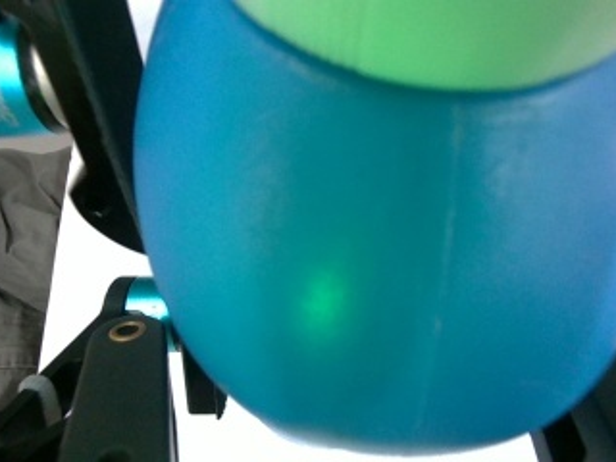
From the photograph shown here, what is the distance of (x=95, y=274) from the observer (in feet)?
0.96

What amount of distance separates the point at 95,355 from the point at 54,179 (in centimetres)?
35.3

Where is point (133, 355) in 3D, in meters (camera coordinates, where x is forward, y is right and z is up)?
(0.068, -0.029, -0.021)

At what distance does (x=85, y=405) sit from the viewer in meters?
0.06

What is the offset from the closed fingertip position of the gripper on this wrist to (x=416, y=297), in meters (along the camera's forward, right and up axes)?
(-0.061, 0.010, 0.000)

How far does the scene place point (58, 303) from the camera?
0.933 feet

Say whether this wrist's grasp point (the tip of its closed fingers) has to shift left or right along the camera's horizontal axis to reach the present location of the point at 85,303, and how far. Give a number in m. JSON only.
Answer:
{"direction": "left", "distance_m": 0.160}

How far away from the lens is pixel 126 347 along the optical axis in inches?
2.76

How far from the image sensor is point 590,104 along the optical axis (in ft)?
0.16

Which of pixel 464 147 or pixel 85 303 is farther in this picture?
pixel 85 303

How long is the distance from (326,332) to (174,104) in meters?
0.04

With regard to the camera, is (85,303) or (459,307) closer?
(459,307)

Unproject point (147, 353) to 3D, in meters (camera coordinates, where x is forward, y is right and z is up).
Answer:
(0.069, -0.027, -0.021)

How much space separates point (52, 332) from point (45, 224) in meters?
0.10

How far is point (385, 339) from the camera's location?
5.5 centimetres

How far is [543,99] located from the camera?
0.152 feet

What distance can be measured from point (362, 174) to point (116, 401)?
0.05 meters

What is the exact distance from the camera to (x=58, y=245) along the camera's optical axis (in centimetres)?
30.2

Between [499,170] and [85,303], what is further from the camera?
[85,303]

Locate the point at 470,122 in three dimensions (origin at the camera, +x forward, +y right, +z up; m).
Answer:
(0.045, 0.017, 0.012)

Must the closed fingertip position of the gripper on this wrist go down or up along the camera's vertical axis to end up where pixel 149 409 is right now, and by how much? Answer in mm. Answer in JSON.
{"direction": "down", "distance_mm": 17}

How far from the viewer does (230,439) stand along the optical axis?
0.830 feet

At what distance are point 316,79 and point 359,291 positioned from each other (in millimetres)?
25

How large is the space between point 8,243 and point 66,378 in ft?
1.03

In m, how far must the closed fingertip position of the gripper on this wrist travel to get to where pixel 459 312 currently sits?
0.06
